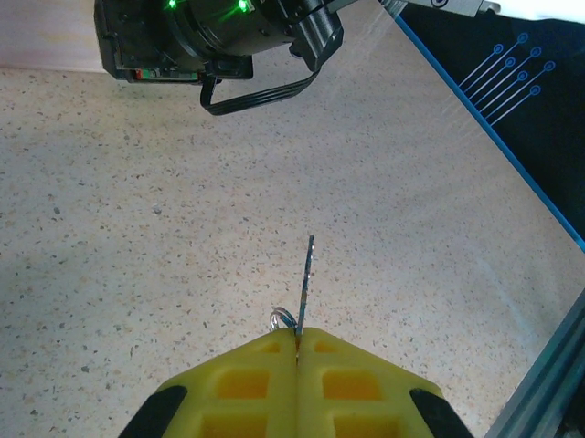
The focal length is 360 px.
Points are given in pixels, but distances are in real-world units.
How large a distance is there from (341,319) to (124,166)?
21.4 centimetres

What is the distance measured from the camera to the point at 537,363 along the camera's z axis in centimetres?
39.0

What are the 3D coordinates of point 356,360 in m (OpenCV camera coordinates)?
(0.013, 0.029, 0.073)

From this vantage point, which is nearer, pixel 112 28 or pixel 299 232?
pixel 112 28

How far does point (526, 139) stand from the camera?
69.0cm

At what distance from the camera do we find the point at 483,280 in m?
0.42

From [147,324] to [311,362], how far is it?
185mm

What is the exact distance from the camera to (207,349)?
0.773 ft

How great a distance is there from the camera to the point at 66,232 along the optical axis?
231 mm

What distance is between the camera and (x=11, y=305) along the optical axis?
198 millimetres

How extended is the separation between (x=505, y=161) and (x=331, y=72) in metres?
0.38

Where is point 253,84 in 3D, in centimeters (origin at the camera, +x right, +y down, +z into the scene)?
(-4.5, -15.4, 40.8)

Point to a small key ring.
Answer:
[281, 319]

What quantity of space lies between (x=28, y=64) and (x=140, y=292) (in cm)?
21.2

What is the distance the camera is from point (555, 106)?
2.113ft

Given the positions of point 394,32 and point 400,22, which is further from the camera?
point 400,22

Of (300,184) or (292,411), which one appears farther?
(300,184)

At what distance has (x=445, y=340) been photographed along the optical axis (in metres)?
0.34
